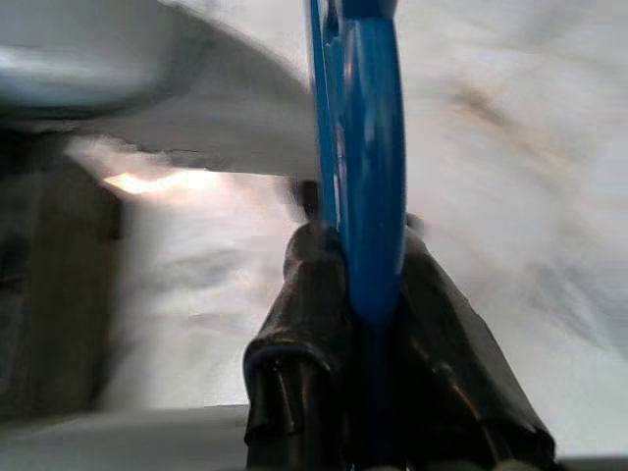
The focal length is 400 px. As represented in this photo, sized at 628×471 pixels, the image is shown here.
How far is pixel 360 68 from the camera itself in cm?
6.0

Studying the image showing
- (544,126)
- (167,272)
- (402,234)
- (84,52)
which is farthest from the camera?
(167,272)

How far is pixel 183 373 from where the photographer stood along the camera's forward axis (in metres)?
0.838

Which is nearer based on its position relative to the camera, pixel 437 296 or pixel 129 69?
pixel 437 296

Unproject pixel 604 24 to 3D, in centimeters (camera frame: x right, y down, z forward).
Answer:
(57.7, -40.7, 78.3)

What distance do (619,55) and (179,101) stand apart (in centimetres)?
90.1

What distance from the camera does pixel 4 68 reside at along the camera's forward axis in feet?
0.562

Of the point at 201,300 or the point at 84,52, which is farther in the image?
the point at 201,300

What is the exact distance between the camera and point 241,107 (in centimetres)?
23.9

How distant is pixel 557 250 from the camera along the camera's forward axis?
2.173ft

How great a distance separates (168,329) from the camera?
0.893 metres

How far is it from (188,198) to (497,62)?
77.4 cm

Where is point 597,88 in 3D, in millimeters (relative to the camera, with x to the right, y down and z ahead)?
(547, -272, 759)

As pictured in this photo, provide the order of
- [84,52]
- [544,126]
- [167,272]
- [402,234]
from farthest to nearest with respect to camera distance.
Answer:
[167,272]
[544,126]
[84,52]
[402,234]

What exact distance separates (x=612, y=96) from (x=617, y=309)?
0.416m

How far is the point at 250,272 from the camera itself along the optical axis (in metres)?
0.861

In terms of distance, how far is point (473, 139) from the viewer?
79.1cm

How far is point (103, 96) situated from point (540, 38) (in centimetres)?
90.1

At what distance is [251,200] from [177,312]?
1.008ft

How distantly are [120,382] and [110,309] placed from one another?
0.169 metres

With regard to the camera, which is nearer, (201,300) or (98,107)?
(98,107)

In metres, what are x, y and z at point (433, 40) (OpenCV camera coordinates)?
(0.269, -0.426, 0.887)

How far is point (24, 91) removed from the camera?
0.180 metres
